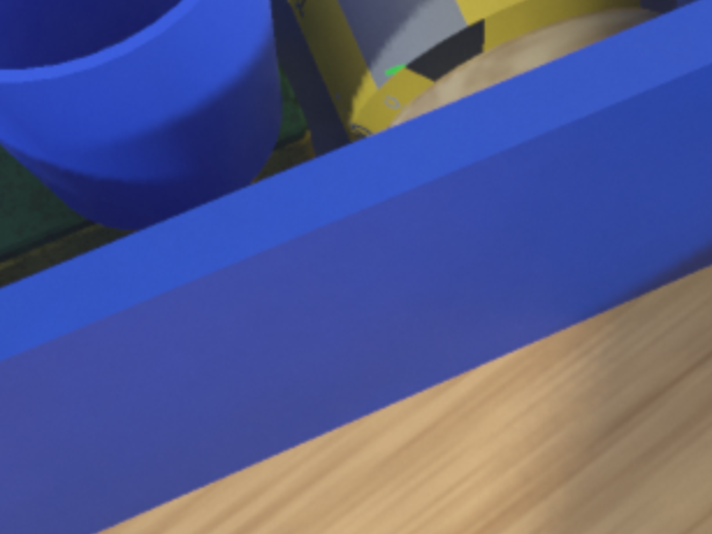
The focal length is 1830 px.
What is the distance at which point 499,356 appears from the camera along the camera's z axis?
46.1 cm

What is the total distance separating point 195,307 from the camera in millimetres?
359

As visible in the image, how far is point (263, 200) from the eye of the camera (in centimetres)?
35.2

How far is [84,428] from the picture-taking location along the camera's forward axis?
39.1 cm
